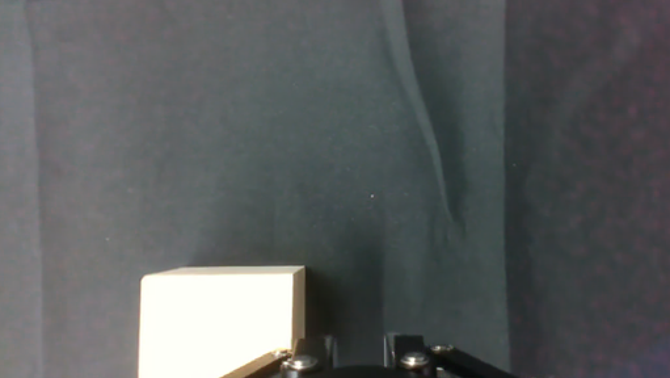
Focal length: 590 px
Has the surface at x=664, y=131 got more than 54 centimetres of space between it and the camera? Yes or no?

no

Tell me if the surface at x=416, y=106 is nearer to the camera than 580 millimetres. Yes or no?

yes

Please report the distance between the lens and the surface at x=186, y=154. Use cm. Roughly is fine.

30 centimetres

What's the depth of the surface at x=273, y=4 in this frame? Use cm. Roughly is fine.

31 centimetres

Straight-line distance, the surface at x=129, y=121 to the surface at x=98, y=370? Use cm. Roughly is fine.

12 centimetres

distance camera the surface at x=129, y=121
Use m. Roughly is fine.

0.31 metres

